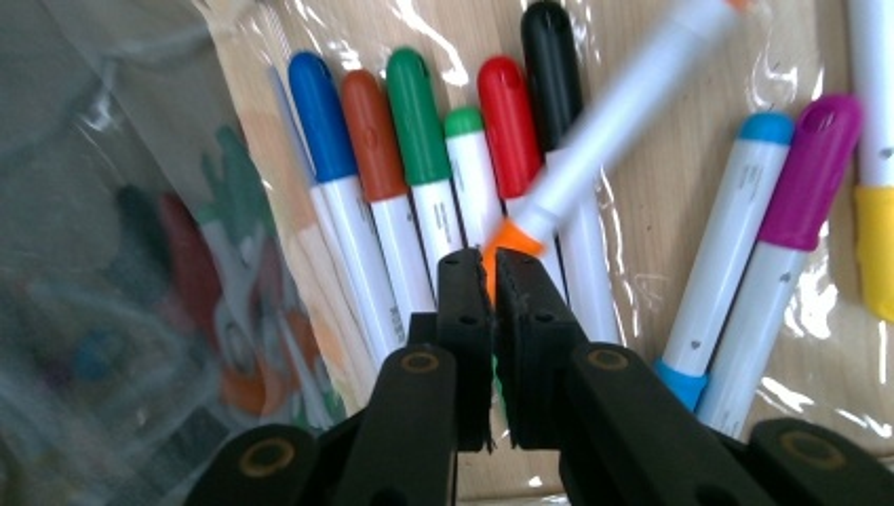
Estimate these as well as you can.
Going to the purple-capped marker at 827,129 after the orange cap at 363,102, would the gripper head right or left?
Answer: Right
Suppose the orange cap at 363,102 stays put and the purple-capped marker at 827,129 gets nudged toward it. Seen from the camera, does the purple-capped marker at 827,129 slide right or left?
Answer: Left
